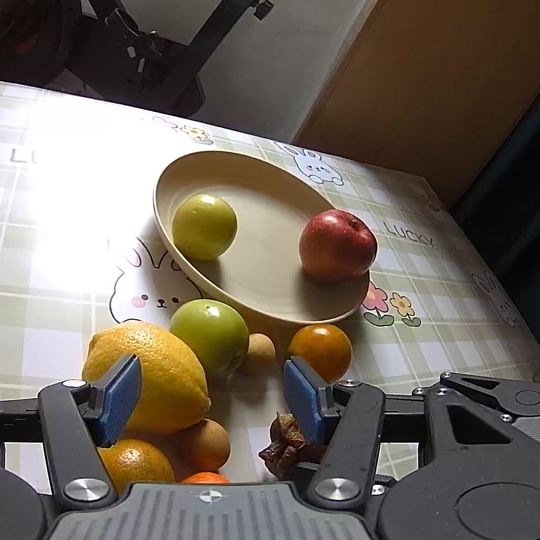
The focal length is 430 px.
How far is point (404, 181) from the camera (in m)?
0.624
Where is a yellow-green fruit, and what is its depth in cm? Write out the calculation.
Pixel: (205, 227)
Endpoints: (180, 251), (227, 202)
Span in pixels = √((227 − 180)² + (251 − 202)²) = 68 px
True span ≈ 4.8 cm
Distance from the camera = focal length × true span / span in pixels = 430 × 4.8 / 68 = 30.4 cm
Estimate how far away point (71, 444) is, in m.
0.071
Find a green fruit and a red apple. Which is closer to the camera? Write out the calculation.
Green fruit: at (209, 343), depth ≈ 23.0 cm
Red apple: at (337, 247), depth ≈ 31.5 cm
Compare the depths: 23.0 < 31.5
Closer to the camera: green fruit
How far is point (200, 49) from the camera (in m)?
0.947
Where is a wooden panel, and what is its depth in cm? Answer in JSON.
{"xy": [448, 50], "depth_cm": 53.5}
